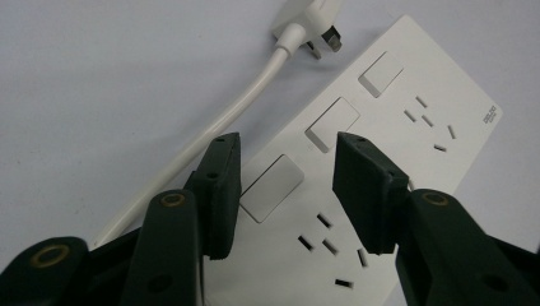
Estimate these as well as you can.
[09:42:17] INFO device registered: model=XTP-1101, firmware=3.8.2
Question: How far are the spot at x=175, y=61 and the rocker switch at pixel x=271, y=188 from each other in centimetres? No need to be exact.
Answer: 9

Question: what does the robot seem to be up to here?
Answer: probably reaching for a power strip or its switches

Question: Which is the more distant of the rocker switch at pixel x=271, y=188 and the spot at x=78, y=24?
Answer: spot at x=78, y=24

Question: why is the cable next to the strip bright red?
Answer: it isn't red, the cable is white.

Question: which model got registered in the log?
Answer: XTP-1101

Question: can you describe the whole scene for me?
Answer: a dark two-fingered gripper is open over a white power strip with sockets and rocker switches. a thick white cable with a plug on its end lies next to it. everything rests on a plain pale surface.

